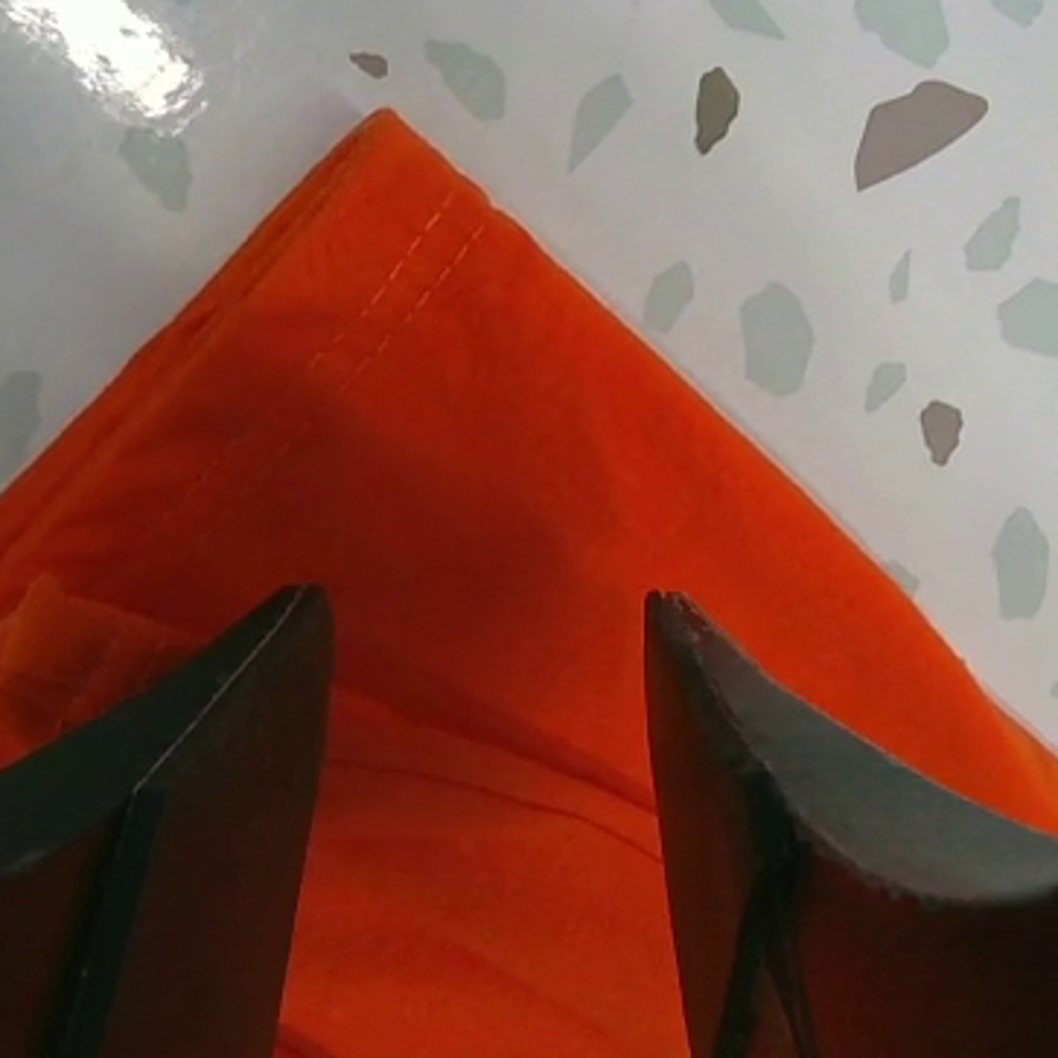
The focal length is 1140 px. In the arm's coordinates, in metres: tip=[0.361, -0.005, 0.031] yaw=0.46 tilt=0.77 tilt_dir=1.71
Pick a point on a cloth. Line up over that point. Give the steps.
Cloth: pixel (394, 415)
Where the gripper would land: (448, 576)
Gap right in the image ≈ -0.008 m
Gap up in the image ≈ 0.024 m
Image right, in the arm's axes = (cos(yaw), sin(yaw)) = (cos(0.46), sin(0.46)) = (0.896, 0.444)
Image up, in the arm's axes = (-sin(yaw), cos(yaw)) = (-0.444, 0.896)
Move = gap right · image right + gap up · image up = -0.008 · (0.896, 0.444) + 0.024 · (-0.444, 0.896) = (-0.018, 0.018) m
Target = tip + move = (0.361, -0.005) + (-0.018, 0.018) = (0.343, 0.013) m
Distance to move = √((-0.018)² + 0.018²) = 0.025 m
Lined up already (within 0.02 m)? 0.025 ≥ 0.02, so no
